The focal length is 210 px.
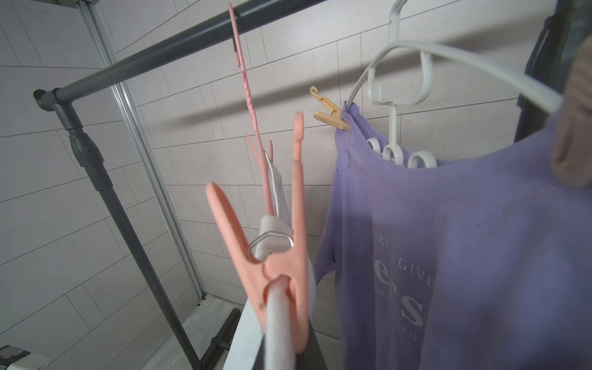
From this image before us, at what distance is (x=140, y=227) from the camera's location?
2.319ft

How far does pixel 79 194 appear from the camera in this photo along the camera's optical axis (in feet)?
1.881

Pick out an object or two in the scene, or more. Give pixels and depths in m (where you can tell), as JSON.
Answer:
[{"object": "yellow pin", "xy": [329, 118], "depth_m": 0.296}, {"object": "purple shirt", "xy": [448, 256], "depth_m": 0.120}, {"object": "white hanger", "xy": [393, 96]}]

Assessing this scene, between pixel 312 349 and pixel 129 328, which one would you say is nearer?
pixel 312 349

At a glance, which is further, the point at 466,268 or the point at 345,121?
the point at 345,121

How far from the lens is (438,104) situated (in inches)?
12.27

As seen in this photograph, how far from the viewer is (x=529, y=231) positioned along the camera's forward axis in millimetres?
87

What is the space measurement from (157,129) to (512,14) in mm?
770

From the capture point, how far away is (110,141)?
62.6cm

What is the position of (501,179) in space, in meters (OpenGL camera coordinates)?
(0.102, 0.007, -0.098)

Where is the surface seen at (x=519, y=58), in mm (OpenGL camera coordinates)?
(289, 160, -258)

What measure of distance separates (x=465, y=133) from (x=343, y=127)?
18.6 centimetres

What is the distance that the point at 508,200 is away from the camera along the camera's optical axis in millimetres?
95

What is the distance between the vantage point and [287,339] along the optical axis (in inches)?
2.51

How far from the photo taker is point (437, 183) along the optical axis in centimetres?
13.3

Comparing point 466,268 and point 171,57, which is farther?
point 171,57

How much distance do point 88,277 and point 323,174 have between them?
716mm

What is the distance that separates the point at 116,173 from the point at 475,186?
826 millimetres
